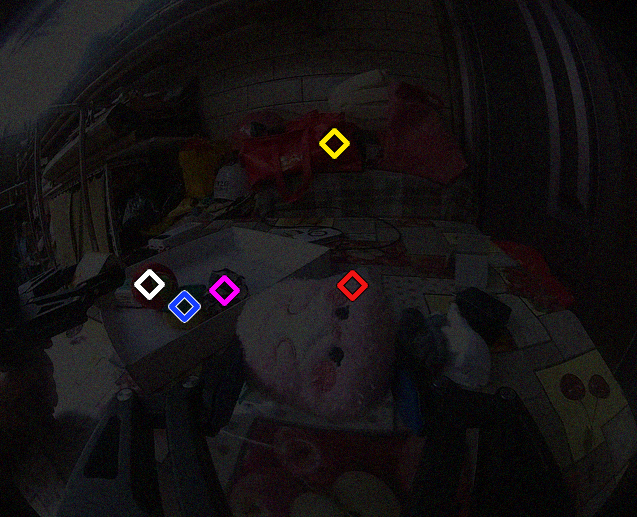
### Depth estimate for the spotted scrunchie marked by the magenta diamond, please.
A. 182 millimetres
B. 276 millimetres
B. 276 millimetres

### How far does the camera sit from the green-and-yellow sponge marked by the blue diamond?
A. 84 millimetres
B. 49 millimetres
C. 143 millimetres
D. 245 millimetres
D. 245 millimetres

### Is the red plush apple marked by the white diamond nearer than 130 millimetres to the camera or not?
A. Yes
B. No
B. No

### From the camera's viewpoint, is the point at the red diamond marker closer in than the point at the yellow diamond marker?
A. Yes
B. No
A. Yes

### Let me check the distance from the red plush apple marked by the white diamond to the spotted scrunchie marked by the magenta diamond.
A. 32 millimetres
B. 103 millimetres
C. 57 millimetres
B. 103 millimetres

